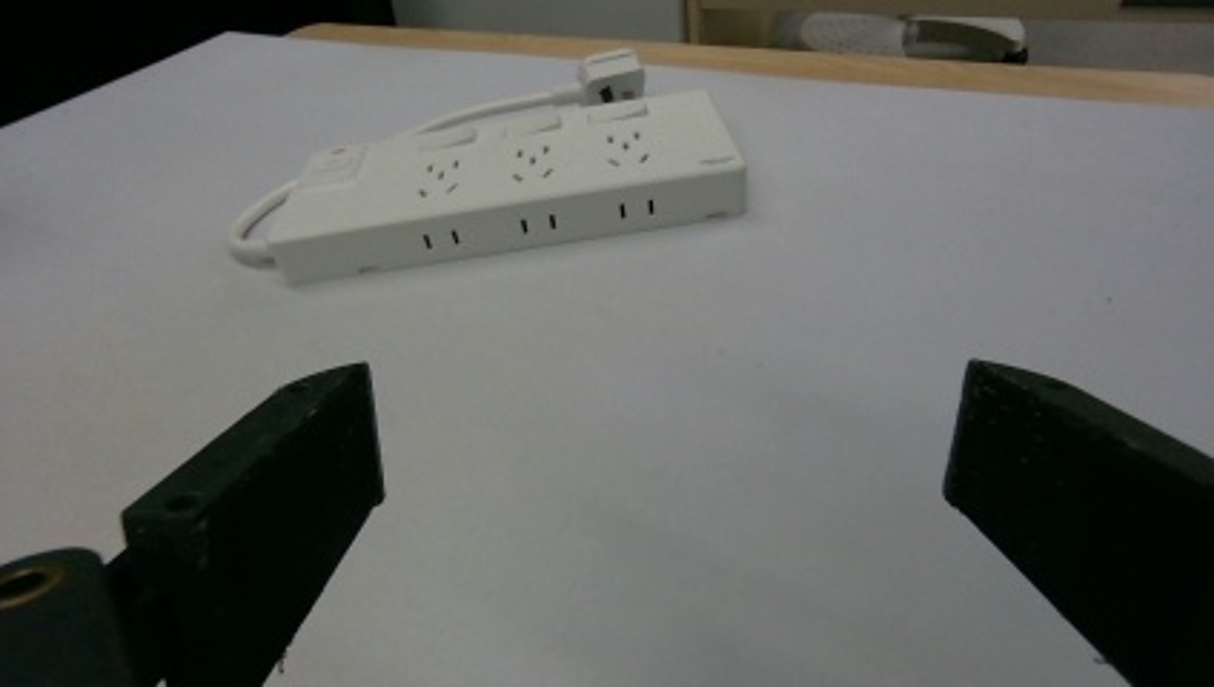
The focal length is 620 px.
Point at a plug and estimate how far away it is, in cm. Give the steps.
Location: (608, 70)
Edges: (579, 81), (641, 71)
Apparent span = √((641 - 579)² + (81 - 71)²) = 63 px
True span ≈ 3.5 cm
Distance = focal length × true span / apparent span = 620 × 3.5 / 63 = 34.4 cm
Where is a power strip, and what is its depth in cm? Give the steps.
Location: (588, 173)
Edges: (275, 221), (736, 149)
Apparent span = √((736 - 275)² + (221 - 149)²) = 467 px
True span ≈ 21.0 cm
Distance = focal length × true span / apparent span = 620 × 21.0 / 467 = 27.9 cm
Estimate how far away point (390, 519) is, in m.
0.188
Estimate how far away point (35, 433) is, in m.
0.237
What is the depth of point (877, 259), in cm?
24.6
